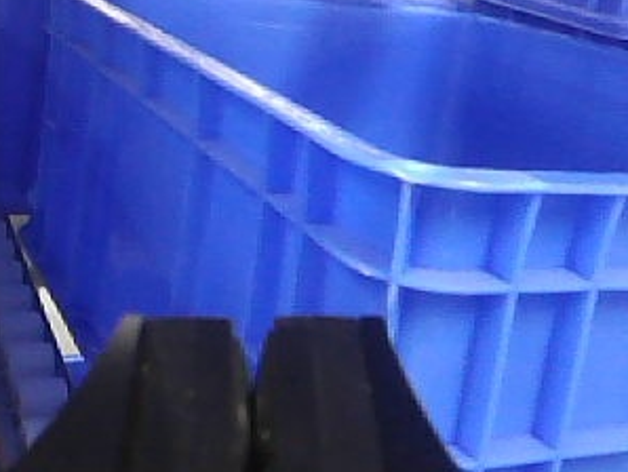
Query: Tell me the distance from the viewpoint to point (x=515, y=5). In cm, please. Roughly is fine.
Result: 82
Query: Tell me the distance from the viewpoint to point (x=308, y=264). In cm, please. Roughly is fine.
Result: 30
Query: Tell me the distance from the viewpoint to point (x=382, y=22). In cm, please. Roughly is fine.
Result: 73
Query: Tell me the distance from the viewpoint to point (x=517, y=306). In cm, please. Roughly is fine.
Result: 29
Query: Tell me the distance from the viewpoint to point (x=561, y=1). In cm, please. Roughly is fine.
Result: 81
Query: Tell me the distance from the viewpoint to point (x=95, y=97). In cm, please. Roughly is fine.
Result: 48
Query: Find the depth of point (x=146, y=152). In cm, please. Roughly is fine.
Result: 42
